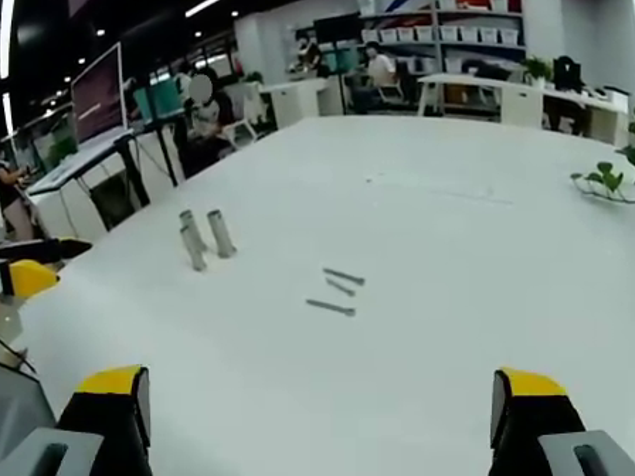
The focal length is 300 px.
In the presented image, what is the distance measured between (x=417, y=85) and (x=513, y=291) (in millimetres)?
4541

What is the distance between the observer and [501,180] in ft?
1.551

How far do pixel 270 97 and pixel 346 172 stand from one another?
11.191ft

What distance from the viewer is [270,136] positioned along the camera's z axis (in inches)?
38.36

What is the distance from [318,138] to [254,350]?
0.718 m

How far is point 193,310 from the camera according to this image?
313 mm

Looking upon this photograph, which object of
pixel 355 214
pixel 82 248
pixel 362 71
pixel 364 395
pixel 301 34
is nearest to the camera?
pixel 364 395

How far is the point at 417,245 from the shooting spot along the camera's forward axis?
1.158ft

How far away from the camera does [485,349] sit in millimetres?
216

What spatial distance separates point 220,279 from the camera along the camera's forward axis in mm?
355

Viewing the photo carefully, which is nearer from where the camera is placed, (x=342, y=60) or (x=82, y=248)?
(x=82, y=248)

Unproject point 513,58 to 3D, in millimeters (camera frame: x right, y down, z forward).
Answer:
(3204, -2894, 3436)

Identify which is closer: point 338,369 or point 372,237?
point 338,369

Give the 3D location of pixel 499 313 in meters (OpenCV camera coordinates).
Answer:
(0.175, 0.072, 0.243)

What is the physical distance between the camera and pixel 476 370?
201mm

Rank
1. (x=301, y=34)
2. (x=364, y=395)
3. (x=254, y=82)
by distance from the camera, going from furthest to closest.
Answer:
(x=301, y=34), (x=254, y=82), (x=364, y=395)

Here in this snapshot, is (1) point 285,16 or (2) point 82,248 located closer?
(2) point 82,248

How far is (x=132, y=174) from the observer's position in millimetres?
789

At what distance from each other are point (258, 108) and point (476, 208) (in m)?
3.490

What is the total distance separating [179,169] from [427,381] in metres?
2.346

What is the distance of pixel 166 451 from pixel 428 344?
23.7cm

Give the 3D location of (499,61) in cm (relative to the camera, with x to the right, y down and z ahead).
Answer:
(300.0, -287.5, 361.1)

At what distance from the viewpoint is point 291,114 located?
3.413 meters
